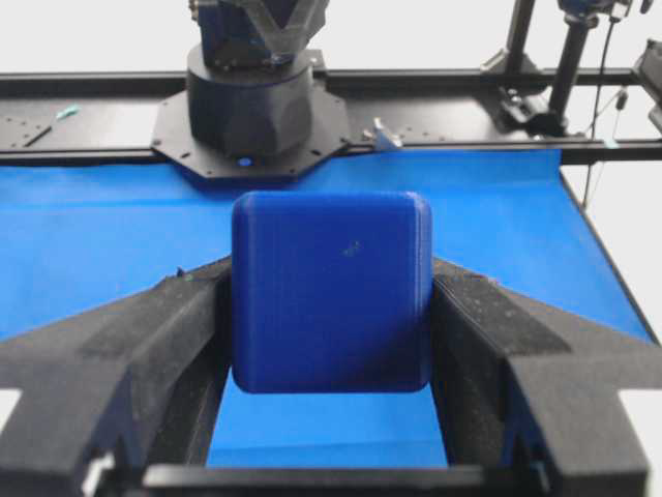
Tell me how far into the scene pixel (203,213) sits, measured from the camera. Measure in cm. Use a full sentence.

Relative to the camera, pixel (203,213) sits at a depth of 61.6 cm.

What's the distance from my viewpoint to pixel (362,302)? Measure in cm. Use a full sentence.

The distance from the camera to pixel (362,302) is 13.1 cm.

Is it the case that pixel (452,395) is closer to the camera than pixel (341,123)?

yes

